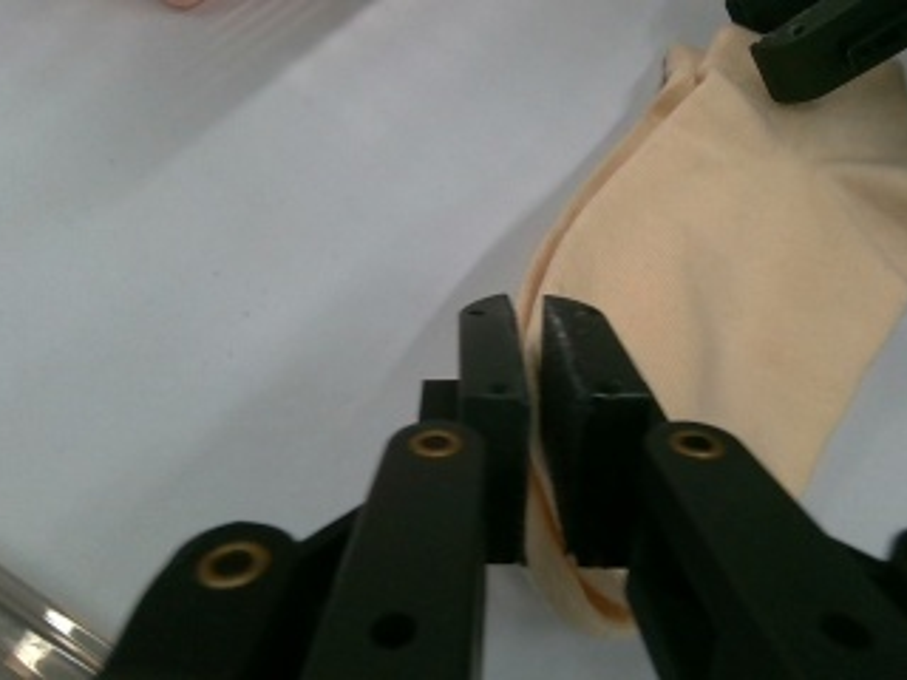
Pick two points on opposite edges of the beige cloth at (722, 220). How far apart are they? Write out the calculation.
Actual span ≈ 8.6 cm
Edges: (619, 151), (887, 331)
Span in the image = √((887 - 619)² + (331 - 151)²) = 323 px
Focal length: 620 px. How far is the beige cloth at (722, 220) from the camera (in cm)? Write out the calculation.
Depth = focal length × actual span / span in the image = 620 × 8.6 / 323 = 16.5 cm
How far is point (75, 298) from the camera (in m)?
0.124
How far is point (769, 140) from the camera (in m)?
0.171
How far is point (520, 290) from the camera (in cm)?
14.1
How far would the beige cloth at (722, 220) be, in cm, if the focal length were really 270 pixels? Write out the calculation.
Depth = focal length × actual span / span in the image = 270 × 8.6 / 323 = 7.2 cm
